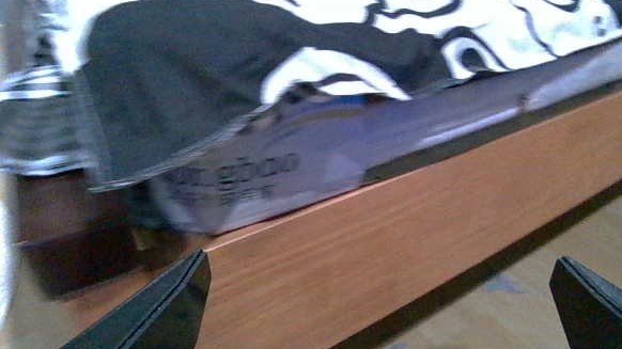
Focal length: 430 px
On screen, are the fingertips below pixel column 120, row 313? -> no
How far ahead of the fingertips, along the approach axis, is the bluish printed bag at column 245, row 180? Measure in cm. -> around 14.8 cm
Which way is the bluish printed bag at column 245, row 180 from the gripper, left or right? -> left
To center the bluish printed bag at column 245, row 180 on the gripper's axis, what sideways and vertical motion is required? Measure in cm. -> 6.7 cm left / 6.1 cm down
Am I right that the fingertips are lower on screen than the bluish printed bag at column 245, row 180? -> yes
